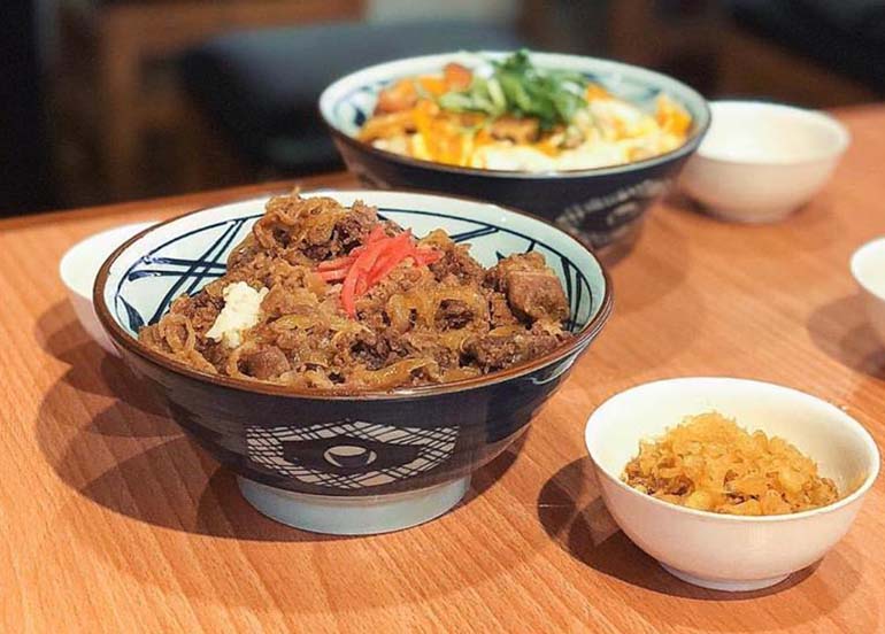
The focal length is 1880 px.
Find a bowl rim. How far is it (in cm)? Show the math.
Location: (349, 395)
Endpoints: (97, 312), (602, 326)
Size in the image = √((602 − 97)² + (326 − 312)²) = 505 px
Real size ≈ 17.4 cm
Distance from the camera = focal length × real size / size in the image = 1880 × 17.4 / 505 = 64.8 cm
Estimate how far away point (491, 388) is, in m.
0.637
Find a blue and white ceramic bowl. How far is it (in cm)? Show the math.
Location: (347, 430)
Endpoints: (122, 356), (559, 384)
Size in the image = √((559 − 122)² + (384 − 356)²) = 438 px
Real size ≈ 15.3 cm
Distance from the camera = focal length × real size / size in the image = 1880 × 15.3 / 438 = 65.7 cm
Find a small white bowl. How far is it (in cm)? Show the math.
Location: (716, 532)
Endpoints: (590, 456), (863, 495)
Size in the image = √((863 − 590)² + (495 − 456)²) = 276 px
Real size ≈ 9.6 cm
Distance from the camera = focal length × real size / size in the image = 1880 × 9.6 / 276 = 65.4 cm
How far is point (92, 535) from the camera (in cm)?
67.3
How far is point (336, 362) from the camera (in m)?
0.670
